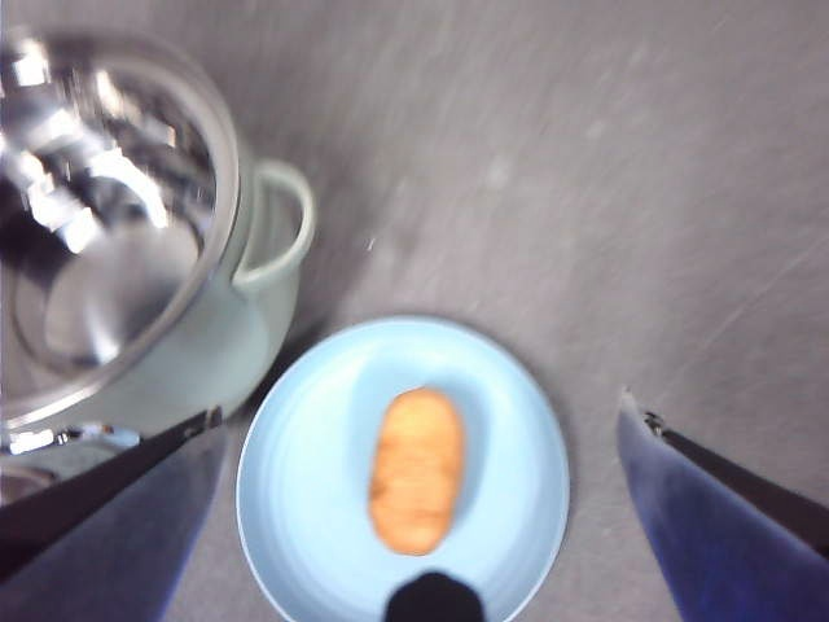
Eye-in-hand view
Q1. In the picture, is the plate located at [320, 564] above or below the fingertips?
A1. Below.

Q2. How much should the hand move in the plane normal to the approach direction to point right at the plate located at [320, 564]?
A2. Left: 63 mm / down: 201 mm.

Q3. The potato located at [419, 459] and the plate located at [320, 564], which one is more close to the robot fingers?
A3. The potato.

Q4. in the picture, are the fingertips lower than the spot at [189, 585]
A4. No.

